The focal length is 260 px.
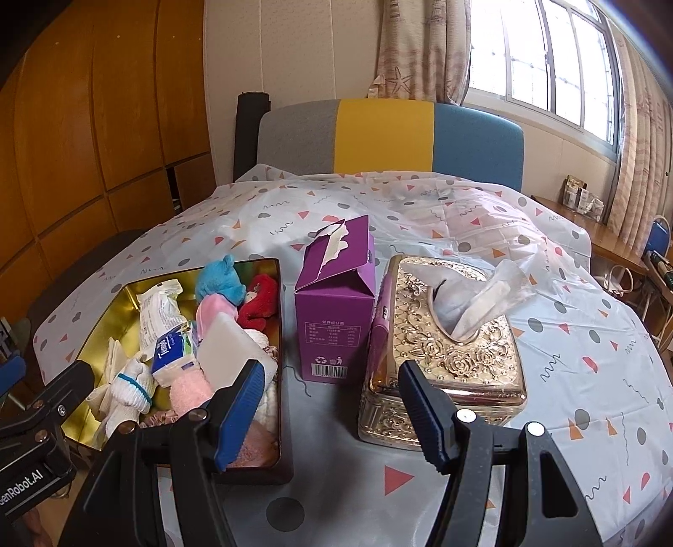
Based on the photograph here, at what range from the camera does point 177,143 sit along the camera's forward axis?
1042 millimetres

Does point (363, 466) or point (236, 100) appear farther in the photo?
point (236, 100)

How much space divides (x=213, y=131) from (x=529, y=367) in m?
1.761

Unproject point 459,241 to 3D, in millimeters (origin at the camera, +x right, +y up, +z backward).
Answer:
(290, 116, -519)

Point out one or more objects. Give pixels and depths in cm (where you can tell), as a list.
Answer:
- gold tissue box [446, 337]: 16.6 cm
- red plush [261, 301]: 30.9 cm
- purple box [337, 312]: 19.2 cm
- gold-lined tray [114, 312]: 29.4 cm
- white patterned cloth [589, 358]

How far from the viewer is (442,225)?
0.575 m

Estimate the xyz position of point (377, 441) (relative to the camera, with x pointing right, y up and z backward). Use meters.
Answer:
(0.040, -0.126, -0.192)

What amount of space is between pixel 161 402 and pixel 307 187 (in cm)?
63.8

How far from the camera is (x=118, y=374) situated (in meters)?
0.193

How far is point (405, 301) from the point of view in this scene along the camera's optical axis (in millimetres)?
199

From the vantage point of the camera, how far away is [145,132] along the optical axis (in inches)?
32.20

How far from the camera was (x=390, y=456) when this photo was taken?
18.9 cm

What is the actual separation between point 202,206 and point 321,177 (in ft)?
1.503

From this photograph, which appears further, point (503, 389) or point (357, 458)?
point (357, 458)

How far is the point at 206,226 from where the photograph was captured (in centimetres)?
56.3

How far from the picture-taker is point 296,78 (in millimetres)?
958

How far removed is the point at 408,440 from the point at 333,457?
0.066 metres

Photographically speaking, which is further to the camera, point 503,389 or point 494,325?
point 494,325
